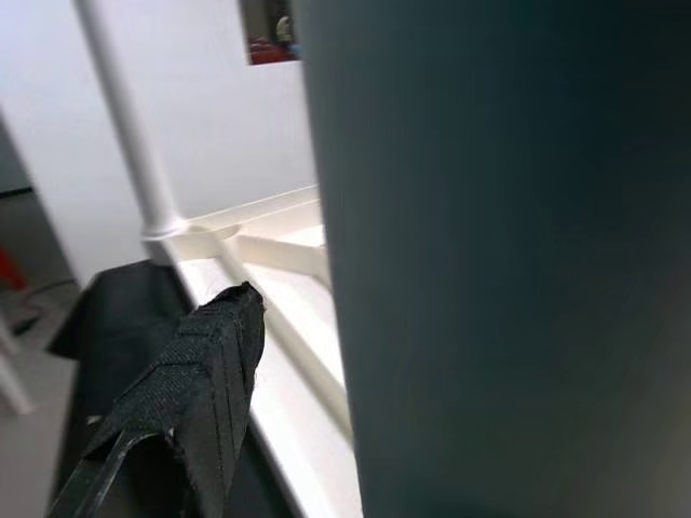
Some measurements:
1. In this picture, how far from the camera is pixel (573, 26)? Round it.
4 cm
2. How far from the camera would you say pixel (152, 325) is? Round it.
36 cm
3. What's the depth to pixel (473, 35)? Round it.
4 cm
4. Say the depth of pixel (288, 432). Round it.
23 cm
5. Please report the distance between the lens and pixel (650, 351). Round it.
9 cm
